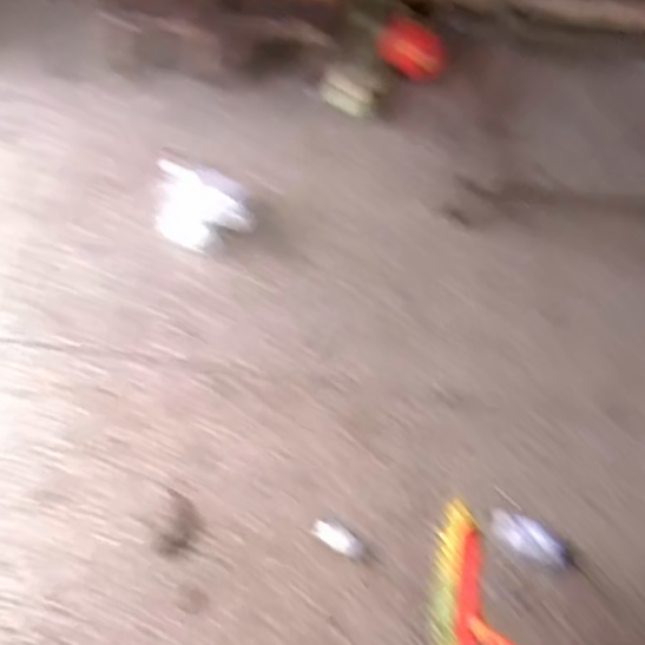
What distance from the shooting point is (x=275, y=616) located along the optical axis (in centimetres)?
133.1

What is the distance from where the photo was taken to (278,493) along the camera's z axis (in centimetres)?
148.5

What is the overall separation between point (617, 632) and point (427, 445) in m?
0.468

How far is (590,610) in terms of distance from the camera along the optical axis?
4.572ft

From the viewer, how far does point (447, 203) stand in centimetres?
205.4

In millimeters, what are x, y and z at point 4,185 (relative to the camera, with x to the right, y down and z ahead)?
(-803, -345, 1939)

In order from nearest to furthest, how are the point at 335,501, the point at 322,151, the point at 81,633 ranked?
the point at 81,633
the point at 335,501
the point at 322,151

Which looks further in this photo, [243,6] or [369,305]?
[243,6]

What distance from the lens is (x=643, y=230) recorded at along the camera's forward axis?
2023 mm

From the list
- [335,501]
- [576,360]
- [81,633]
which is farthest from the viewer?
[576,360]

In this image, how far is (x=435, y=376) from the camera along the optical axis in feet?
5.512

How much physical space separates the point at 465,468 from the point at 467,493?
0.068 metres

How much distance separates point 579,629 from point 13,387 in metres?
1.181

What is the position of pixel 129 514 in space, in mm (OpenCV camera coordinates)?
(-353, 350, 1410)

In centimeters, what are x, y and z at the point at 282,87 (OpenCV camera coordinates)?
(-11.9, -69.6, 230.8)

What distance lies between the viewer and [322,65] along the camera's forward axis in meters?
2.319

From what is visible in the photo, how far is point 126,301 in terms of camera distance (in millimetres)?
1770

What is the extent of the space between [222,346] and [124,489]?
0.406 meters

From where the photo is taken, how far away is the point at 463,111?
2180 mm

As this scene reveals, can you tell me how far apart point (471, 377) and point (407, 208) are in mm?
579

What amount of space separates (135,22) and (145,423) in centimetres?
137.0

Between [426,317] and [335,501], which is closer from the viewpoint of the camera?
[335,501]

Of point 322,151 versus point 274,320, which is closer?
point 274,320
